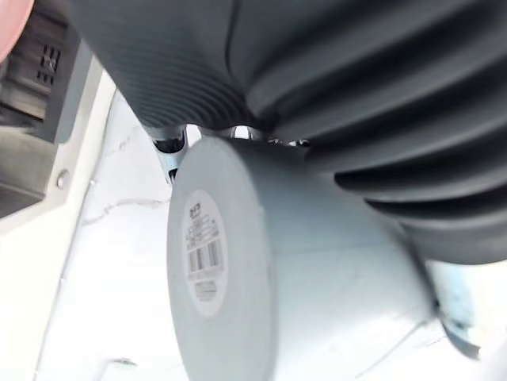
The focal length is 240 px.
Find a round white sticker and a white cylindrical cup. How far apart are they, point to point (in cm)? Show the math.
Round white sticker: at (204, 242), depth ≈ 8.2 cm
White cylindrical cup: at (293, 287), depth ≈ 5.6 cm
Offset in the image plane ≈ 2.8 cm
Depth offset = 8.2 - 5.6 = 2.6 cm
Straight-line distance = √(offset in the image plane² + depth offset²) = √(2.8² + 2.6²) = 3.8 cm
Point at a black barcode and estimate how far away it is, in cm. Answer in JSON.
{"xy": [207, 257], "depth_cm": 8.1}
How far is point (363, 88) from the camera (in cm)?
4.9
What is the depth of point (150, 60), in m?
0.061
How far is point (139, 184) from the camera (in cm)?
43.5
